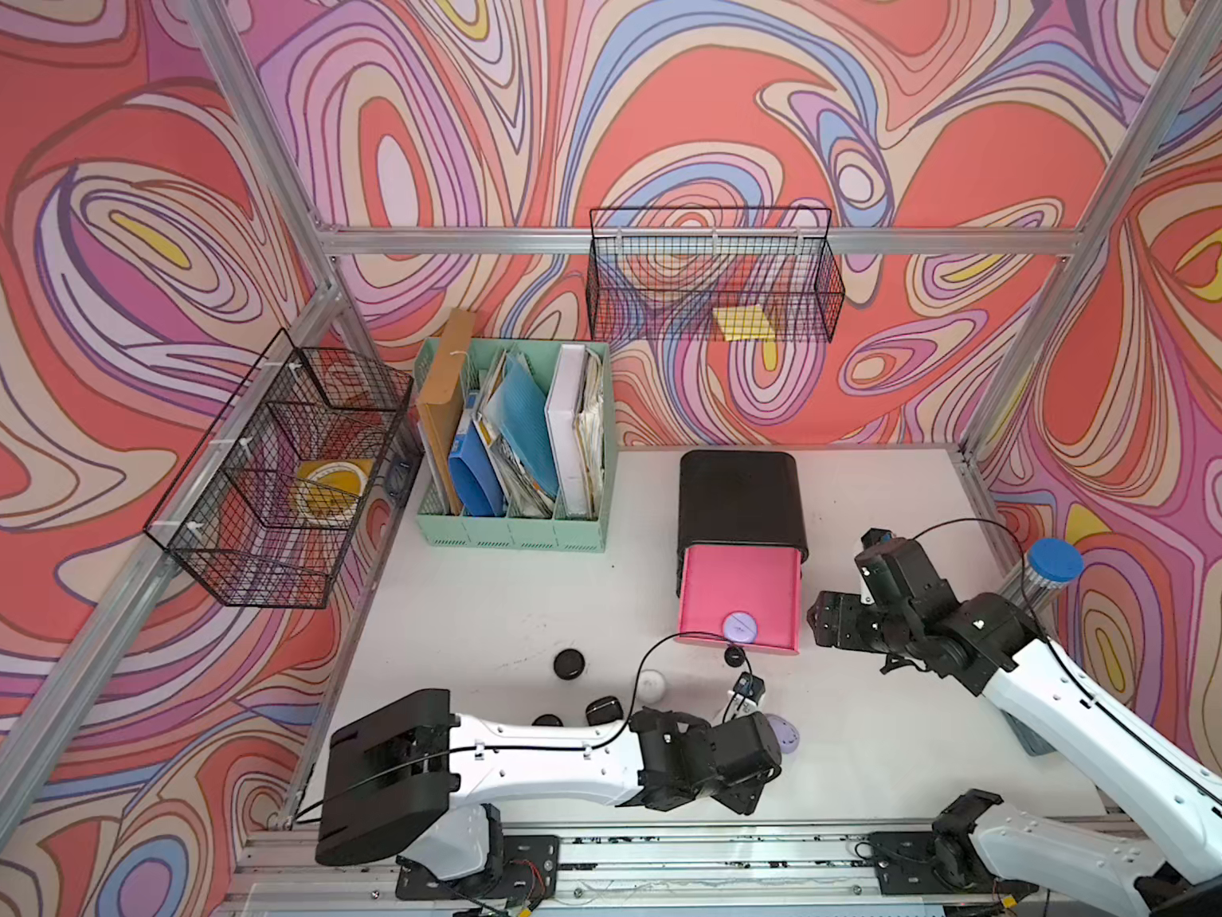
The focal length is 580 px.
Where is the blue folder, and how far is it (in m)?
(477, 484), 0.951 m
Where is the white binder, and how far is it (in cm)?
(571, 489), 104.7 cm
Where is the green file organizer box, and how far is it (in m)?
(535, 472), 0.999 m
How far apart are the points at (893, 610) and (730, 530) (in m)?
0.332
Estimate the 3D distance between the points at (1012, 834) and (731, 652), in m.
0.370
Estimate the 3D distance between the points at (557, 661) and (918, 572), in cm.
57.1
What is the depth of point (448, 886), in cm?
63.7
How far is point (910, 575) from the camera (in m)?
0.572
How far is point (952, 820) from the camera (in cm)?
66.6
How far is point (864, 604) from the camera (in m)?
0.693
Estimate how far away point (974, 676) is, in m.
0.517
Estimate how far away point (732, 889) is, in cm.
74.2
